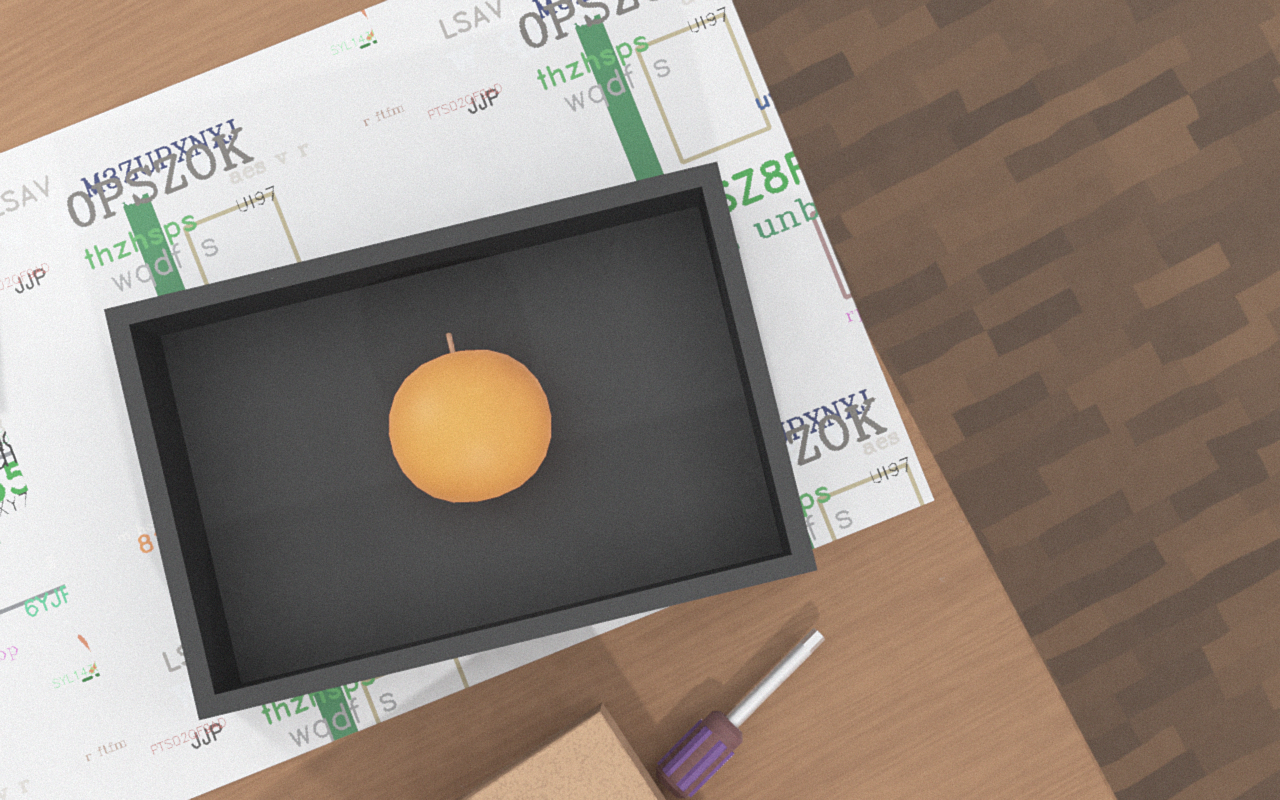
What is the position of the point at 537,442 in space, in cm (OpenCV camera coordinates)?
(-4.9, 2.0, 110.5)

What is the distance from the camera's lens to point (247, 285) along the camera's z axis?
1.095 m

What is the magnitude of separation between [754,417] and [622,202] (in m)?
0.124

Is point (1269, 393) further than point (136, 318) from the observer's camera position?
Yes

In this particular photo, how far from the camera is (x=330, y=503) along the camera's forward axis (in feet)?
3.811

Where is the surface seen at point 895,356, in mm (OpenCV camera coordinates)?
(225, -38, 2029)

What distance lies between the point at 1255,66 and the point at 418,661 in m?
1.229

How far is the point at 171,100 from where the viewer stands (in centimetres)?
117.5

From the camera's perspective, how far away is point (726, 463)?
1162 mm

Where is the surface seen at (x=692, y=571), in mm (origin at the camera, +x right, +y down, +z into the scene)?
(26, 86, 1160)

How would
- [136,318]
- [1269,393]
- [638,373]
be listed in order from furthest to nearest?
1. [1269,393]
2. [638,373]
3. [136,318]

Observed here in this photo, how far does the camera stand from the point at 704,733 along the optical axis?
1.138 meters

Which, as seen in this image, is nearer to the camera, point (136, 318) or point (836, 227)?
point (136, 318)

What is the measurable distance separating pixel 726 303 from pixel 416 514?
190 millimetres

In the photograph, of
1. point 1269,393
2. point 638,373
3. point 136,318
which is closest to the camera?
point 136,318

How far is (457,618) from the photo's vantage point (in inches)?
45.61

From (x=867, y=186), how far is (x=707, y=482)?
0.920 metres

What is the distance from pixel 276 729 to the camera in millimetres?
1159

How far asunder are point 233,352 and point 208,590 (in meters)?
0.123

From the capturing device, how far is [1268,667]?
2.015m

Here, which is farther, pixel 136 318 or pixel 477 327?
pixel 477 327

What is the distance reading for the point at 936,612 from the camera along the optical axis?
116.2 cm

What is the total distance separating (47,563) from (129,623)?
52 mm
